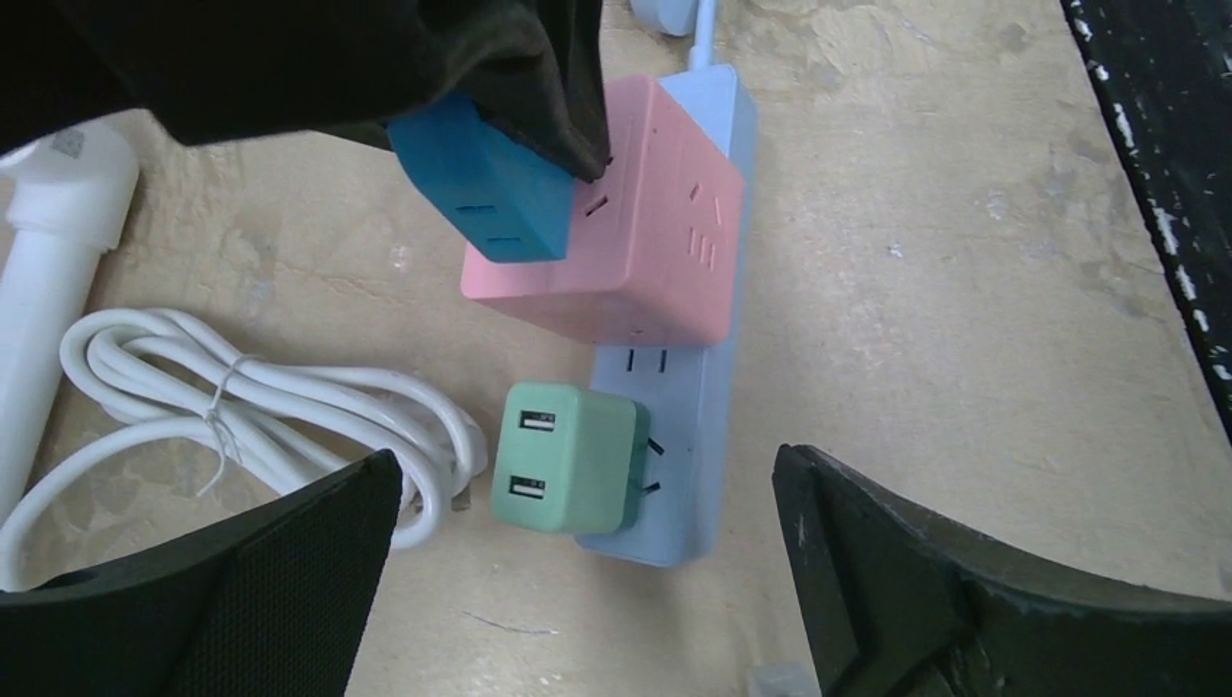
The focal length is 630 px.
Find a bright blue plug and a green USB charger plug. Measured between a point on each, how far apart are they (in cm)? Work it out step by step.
Bright blue plug: at (494, 188), depth ≈ 11.1 cm
Green USB charger plug: at (576, 429), depth ≈ 16.5 cm
Difference in the image plane ≈ 5.0 cm
Depth difference = 16.5 − 11.1 = 5.4 cm
Straight-line distance = √(difference in the image plane² + depth difference²) = √(5.0² + 5.4²) = 7.4 cm
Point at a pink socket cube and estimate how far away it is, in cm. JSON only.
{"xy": [635, 289], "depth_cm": 15.1}
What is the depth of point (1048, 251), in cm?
24.2
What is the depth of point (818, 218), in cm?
25.0
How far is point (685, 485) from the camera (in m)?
0.192
